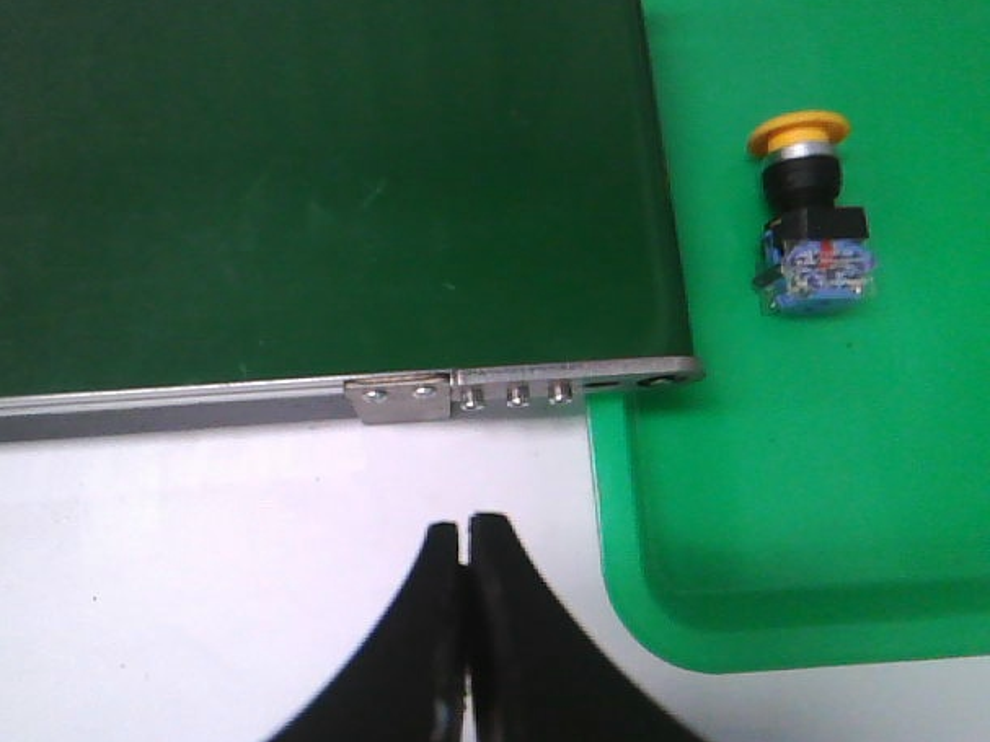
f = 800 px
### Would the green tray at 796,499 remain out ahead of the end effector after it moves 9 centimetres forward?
yes

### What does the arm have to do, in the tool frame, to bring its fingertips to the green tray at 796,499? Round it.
It's 12 centimetres right, 9 centimetres down and 17 centimetres forward.

